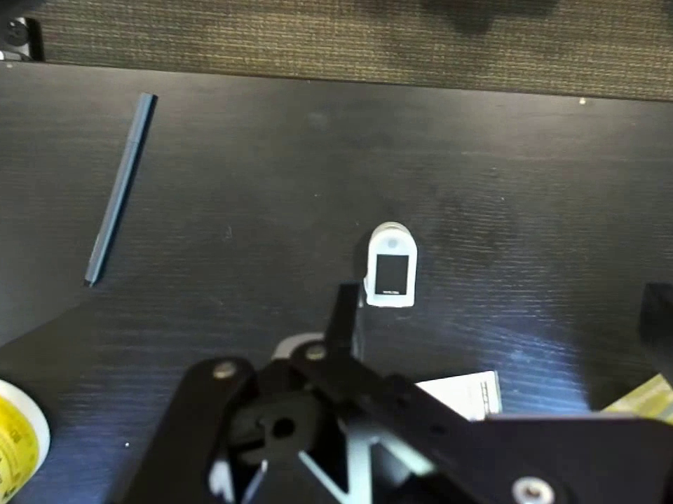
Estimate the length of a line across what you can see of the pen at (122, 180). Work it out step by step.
Real size ≈ 15.8 cm
Edge pixels: (90, 286), (149, 94)
Apparent size = √((149 - 90)² + (286 - 94)²) = 201 px
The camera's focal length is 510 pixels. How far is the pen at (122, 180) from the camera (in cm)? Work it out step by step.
Distance from the camera = focal length · real size / apparent size = 510 · 15.8 / 201 = 40.1 cm
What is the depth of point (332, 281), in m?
0.420
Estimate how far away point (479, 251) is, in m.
0.420
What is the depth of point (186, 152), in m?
0.387
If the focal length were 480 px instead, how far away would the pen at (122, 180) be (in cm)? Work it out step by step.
Distance from the camera = focal length · real size / apparent size = 480 · 15.8 / 201 = 37.7 cm
